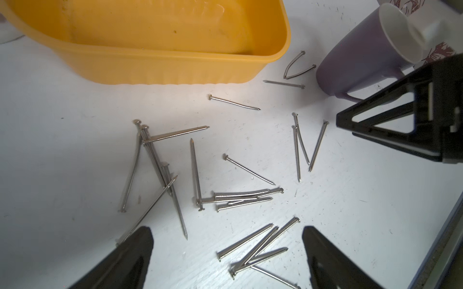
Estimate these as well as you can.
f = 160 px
Question: Moving forward 5 inches along where it's aimed, does the hand stay short of the nails at <240, 200>? Answer yes or no.
Answer: no

Question: Advance the TCP 4 inches along its approach direction: would it remain short of the purple mug at <356, 60>? Answer yes or no.
Answer: yes

Question: Which way, and how far, should the hand shift sideways to be centered on the purple mug at <356, 60>?
Answer: right 7 inches

Question: How far left or right, up or down, and forward or back must the fingertips move to reach the storage box at <162, 65>?
Answer: left 2 inches / up 3 inches / forward 4 inches

Question: is the gripper right of the nails at <240, 200>
Answer yes or no.
Answer: no

